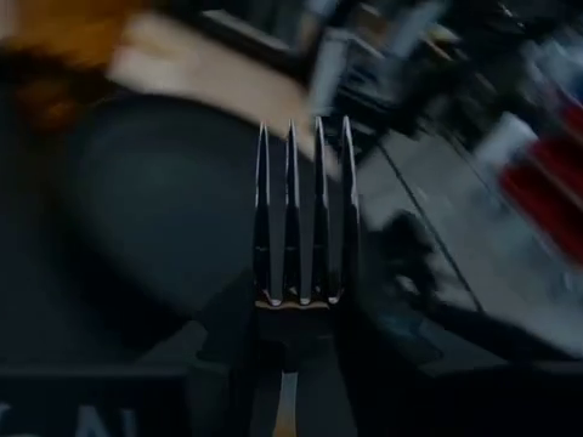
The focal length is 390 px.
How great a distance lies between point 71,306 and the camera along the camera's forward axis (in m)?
0.209

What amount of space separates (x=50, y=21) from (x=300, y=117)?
1.323 feet

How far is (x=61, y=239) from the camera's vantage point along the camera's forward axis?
0.235m

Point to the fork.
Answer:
[292, 243]

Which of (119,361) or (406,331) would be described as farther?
(119,361)

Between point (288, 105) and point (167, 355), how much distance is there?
2.037 feet

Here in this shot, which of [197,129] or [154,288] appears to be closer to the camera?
[154,288]

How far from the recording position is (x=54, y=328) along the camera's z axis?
0.195 m

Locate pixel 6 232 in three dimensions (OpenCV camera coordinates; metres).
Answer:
(-0.168, 0.008, 0.219)

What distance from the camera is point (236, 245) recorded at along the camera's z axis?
12.19 inches

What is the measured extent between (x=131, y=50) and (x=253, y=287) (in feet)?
1.647

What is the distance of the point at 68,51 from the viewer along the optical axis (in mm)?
294

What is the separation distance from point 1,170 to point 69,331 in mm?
131

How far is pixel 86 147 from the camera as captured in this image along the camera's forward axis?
0.298 metres

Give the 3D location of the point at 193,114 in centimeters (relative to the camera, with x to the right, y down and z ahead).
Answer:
(-9.2, -9.8, 36.5)

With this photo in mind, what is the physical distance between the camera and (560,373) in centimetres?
3.8

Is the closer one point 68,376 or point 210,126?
point 68,376

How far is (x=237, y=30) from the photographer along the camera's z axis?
67.3 centimetres
